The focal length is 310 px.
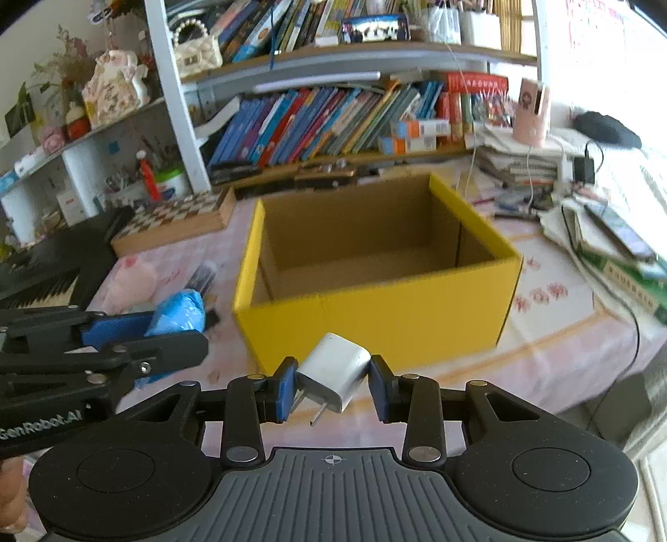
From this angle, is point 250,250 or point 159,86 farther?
point 159,86

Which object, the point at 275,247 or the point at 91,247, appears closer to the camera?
the point at 275,247

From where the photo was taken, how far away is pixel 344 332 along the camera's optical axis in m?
0.25

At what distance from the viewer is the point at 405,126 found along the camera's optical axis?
67.7 cm

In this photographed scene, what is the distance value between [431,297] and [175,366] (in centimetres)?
19.0

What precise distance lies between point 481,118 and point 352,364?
0.82 meters

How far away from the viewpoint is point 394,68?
68.9cm

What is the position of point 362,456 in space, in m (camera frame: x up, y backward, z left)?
(-0.032, -0.053, -0.005)

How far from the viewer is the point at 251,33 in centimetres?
50.5

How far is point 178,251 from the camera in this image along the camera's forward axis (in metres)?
0.56

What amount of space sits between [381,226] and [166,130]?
2.656ft

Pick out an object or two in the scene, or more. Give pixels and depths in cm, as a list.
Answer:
- chessboard box (175, 226): 57.0 cm
- blue packet (179, 311): 14.5 cm
- pink patterned tablecloth (550, 334): 29.7 cm
- white plug-in charger (335, 369): 13.2 cm

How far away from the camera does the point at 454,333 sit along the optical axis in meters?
0.27

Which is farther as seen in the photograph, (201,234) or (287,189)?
(287,189)

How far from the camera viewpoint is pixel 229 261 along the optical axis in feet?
1.64

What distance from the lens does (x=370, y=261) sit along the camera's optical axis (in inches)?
17.59

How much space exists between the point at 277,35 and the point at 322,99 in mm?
206

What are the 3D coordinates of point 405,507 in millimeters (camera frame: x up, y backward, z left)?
(-35, -40, -11)
